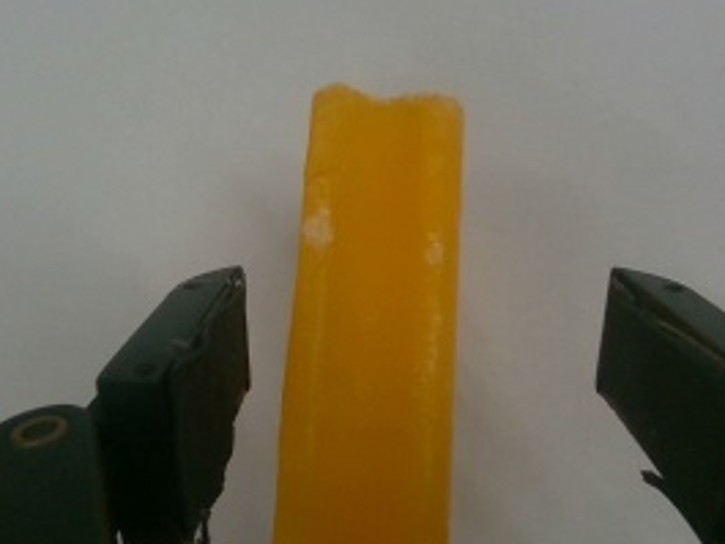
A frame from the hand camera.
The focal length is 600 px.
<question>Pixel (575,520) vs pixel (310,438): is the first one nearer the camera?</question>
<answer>No</answer>
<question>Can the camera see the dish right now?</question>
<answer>No</answer>
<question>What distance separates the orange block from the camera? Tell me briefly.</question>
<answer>9.7 cm, roughly.</answer>
